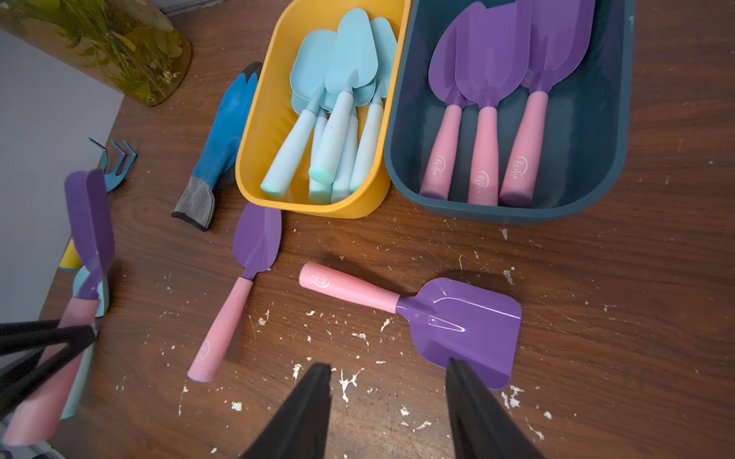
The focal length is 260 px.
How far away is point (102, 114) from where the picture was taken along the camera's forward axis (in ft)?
1.707

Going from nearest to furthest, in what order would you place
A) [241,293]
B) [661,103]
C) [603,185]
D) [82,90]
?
[603,185]
[661,103]
[241,293]
[82,90]

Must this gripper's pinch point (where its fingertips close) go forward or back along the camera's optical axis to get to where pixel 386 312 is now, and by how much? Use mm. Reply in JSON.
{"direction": "forward", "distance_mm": 162}

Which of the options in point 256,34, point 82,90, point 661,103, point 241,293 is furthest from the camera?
point 82,90

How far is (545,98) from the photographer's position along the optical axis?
0.236 metres

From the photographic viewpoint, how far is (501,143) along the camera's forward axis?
25.0cm

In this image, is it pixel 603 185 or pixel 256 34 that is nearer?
pixel 603 185

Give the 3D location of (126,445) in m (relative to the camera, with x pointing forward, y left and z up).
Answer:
(0.320, 0.316, -0.248)

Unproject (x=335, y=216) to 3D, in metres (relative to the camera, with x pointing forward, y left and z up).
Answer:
(0.258, 0.043, 0.013)

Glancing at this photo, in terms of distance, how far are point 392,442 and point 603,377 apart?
0.176 m

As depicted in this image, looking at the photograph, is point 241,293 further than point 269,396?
Yes

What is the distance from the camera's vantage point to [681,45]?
226 millimetres

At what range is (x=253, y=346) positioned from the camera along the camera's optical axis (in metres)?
0.297

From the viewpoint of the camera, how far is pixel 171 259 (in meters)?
0.378

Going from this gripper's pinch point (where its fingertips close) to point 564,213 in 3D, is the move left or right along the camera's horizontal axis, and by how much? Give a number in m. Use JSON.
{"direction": "right", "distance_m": 0.117}

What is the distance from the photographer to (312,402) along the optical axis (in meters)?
0.074

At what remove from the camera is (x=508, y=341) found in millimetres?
206

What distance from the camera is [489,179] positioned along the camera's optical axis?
8.95 inches

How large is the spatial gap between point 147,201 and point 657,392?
66.0 cm

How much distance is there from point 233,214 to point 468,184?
0.311 metres

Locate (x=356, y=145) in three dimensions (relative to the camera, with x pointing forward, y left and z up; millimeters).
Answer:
(285, 24, 88)

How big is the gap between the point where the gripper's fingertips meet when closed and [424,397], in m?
0.164

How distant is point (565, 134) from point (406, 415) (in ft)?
0.911

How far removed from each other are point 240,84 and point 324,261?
0.272 metres

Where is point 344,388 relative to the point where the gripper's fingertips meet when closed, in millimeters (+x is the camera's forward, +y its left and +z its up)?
(157, 35, -94)

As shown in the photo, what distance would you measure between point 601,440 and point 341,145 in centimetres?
31.5
